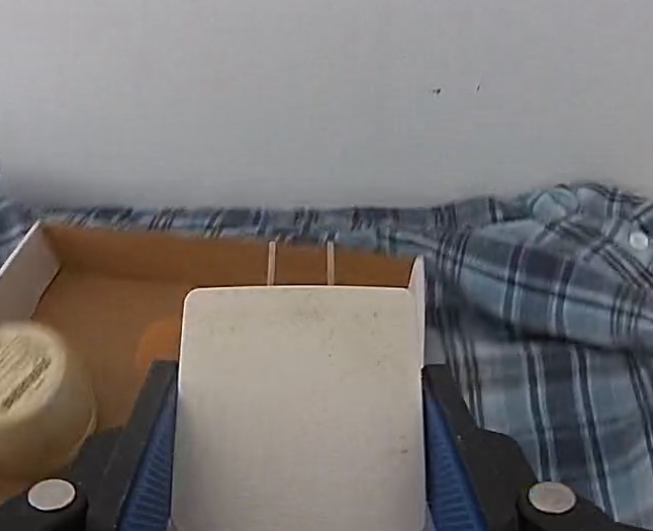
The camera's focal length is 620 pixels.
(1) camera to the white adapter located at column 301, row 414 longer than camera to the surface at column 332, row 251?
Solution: No
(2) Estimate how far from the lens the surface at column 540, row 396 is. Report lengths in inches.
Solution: Roughly 12 in
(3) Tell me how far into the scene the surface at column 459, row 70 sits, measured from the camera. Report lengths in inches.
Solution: Roughly 14 in
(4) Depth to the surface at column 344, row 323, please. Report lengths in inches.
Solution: Roughly 5 in
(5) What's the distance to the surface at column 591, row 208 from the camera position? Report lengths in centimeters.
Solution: Roughly 38 cm
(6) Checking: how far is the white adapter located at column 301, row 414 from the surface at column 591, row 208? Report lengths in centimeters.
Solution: Roughly 33 cm
